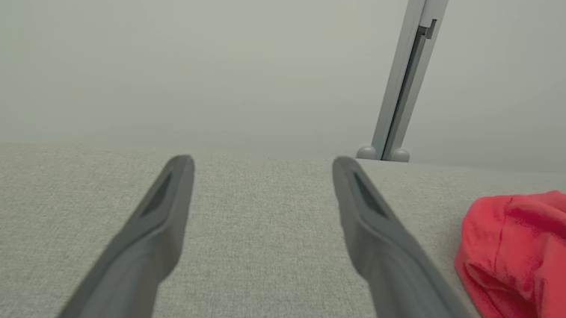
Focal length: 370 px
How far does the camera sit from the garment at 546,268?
21.7 centimetres
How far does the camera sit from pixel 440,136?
76.3 centimetres
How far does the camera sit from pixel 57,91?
69.1 centimetres
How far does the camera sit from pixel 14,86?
68.3 centimetres
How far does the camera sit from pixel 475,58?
68.0 centimetres
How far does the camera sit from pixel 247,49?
65.9 centimetres
